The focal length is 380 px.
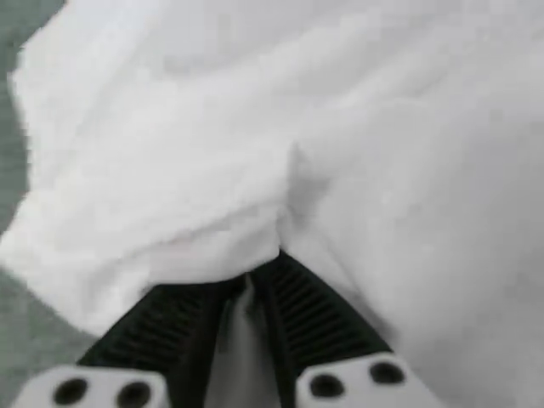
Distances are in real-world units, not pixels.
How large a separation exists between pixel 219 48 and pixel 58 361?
0.401 ft

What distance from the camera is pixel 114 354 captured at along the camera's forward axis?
9.1cm

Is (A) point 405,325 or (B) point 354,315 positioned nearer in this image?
(B) point 354,315

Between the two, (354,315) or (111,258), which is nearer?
(354,315)

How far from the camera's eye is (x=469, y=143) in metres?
0.132

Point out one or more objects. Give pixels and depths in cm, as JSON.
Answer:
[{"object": "white shirt", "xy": [383, 170], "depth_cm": 13.3}]

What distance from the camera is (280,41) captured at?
125 mm

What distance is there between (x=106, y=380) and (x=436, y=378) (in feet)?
0.390

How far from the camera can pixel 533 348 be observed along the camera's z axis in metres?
0.142

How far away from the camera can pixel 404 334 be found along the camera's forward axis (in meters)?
0.138

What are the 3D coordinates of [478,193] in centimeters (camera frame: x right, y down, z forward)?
(7.3, -0.2, 13.5)

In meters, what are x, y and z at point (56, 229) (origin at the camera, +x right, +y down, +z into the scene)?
(-0.070, 0.010, 0.129)

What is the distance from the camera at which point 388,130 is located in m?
0.131

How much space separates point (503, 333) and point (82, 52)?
176 millimetres

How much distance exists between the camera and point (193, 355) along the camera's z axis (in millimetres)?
93

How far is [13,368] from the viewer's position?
0.139 m

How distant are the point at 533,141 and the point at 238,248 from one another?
10.6 cm
